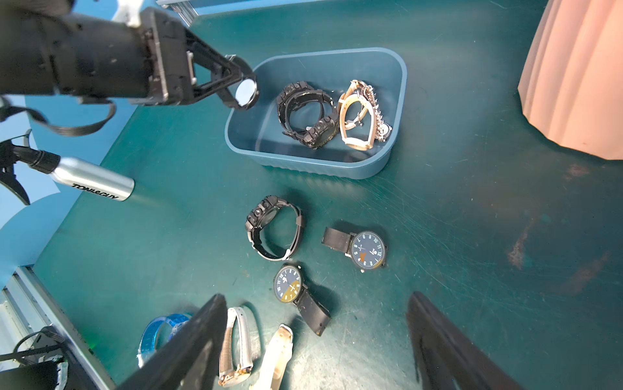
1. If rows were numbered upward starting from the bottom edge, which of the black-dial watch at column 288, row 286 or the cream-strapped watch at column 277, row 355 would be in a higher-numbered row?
the black-dial watch
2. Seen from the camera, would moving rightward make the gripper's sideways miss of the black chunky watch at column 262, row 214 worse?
yes
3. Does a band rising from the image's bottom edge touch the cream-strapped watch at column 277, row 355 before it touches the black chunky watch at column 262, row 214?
yes
